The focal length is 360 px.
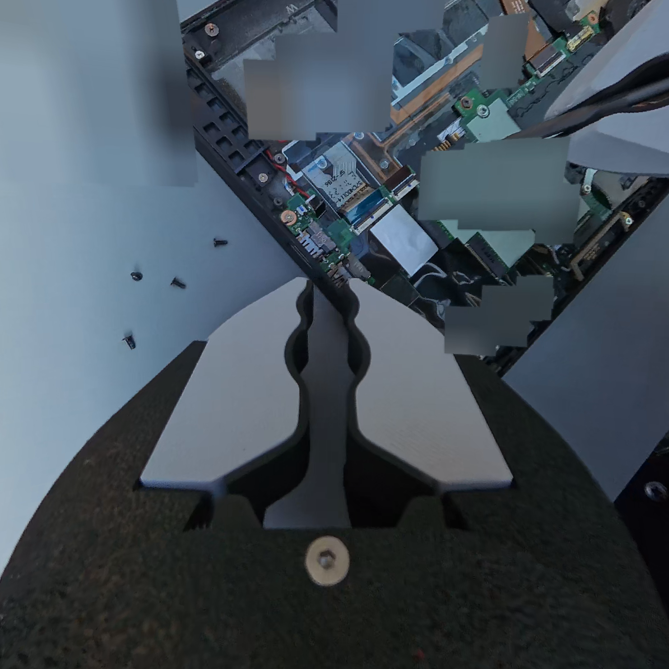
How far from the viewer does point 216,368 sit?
0.09m

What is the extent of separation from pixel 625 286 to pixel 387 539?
220mm

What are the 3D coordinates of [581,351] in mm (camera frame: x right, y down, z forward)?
(129, 7, 193)

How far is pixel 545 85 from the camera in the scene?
0.604ft

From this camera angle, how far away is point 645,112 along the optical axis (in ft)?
0.34

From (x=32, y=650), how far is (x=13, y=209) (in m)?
0.16

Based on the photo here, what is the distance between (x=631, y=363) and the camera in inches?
7.85

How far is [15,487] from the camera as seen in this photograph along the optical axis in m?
0.14

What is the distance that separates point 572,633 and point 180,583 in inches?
1.88

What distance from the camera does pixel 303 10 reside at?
163 millimetres

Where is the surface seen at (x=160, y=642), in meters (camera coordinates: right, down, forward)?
(-0.020, 0.035, 0.044)

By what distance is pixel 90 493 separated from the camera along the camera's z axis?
6.2cm

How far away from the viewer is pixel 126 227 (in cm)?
15.0

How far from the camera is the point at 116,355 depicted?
5.84 inches

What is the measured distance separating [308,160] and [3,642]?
0.17 meters

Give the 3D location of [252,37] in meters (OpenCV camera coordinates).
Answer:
(-0.038, -0.139, 0.158)

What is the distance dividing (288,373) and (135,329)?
9.8cm
